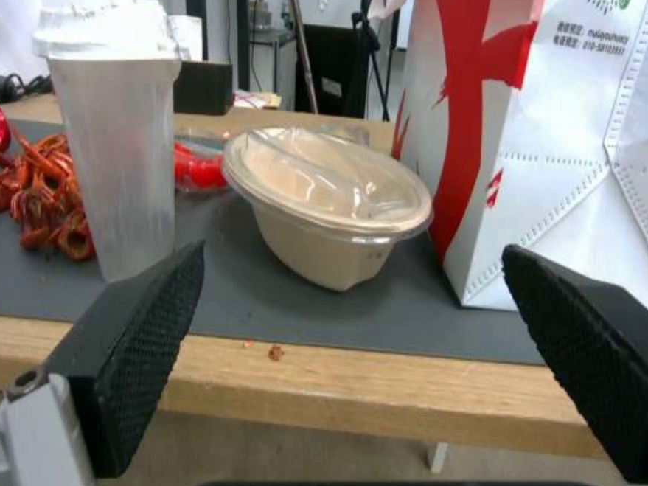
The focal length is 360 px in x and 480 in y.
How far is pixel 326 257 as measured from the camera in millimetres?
261

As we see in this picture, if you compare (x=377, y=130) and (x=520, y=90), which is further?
(x=377, y=130)

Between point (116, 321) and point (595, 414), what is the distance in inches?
4.36

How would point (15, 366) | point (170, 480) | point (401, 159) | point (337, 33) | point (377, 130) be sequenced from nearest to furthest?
1. point (15, 366)
2. point (401, 159)
3. point (377, 130)
4. point (170, 480)
5. point (337, 33)

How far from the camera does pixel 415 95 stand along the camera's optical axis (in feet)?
1.226

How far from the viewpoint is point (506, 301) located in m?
0.277

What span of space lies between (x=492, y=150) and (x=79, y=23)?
26.7 centimetres

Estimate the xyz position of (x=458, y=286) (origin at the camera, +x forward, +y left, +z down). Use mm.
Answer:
(284, -106, 26)

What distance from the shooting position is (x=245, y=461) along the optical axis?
1111 mm

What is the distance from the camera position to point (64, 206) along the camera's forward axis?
0.342 metres

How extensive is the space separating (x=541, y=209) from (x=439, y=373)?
0.116 m

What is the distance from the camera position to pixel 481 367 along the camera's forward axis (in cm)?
23.6

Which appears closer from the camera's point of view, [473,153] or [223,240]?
[473,153]

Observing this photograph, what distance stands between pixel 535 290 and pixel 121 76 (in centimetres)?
23.8

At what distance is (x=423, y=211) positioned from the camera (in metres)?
0.255

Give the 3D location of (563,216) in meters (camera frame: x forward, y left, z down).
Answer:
(0.256, -0.173, -0.014)

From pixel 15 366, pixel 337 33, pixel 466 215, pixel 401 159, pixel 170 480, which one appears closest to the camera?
pixel 15 366

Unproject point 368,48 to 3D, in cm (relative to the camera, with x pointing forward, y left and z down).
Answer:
(197.8, -25.0, -81.6)

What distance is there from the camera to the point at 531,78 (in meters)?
0.224

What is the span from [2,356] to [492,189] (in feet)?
1.067

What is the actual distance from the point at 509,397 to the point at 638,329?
15.8 cm

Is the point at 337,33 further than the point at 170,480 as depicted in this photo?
Yes

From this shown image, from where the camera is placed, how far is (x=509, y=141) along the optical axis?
0.235 metres
